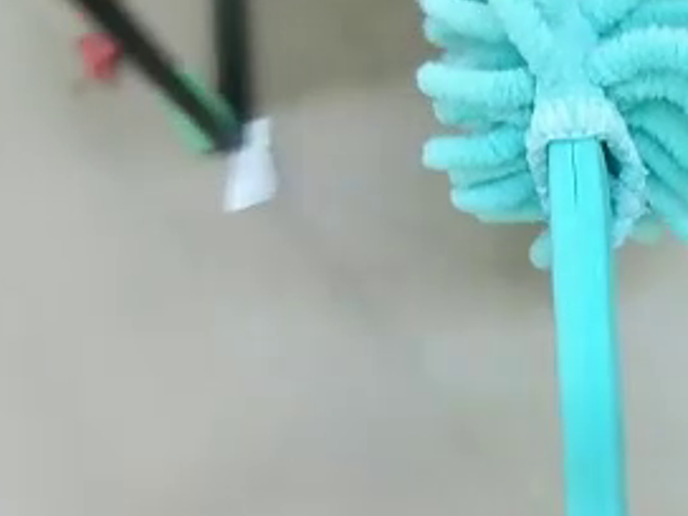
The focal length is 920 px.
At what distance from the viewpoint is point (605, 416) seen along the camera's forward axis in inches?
5.16

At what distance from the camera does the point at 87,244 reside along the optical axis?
1.151 ft

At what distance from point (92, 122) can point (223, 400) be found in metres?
0.125

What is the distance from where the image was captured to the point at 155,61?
0.263 meters

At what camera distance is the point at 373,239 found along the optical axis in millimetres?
328

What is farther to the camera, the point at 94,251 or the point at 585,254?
the point at 94,251

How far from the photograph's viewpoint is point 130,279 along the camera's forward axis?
344 mm

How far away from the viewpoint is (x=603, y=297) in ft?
0.445

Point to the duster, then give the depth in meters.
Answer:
(583, 34), 0.147 meters

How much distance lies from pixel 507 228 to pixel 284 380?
3.74 inches

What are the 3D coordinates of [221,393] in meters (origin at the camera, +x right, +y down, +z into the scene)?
(-0.045, 0.048, 0.328)

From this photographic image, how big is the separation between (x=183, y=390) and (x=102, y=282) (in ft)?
0.177

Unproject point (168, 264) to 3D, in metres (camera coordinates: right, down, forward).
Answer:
(-0.066, 0.002, 0.342)

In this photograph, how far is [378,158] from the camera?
13.15 inches

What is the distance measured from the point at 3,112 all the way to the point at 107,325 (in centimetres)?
10.7

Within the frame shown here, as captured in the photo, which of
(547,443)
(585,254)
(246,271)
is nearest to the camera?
(585,254)

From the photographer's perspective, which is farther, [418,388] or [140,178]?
[140,178]

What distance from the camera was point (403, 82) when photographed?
13.32 inches
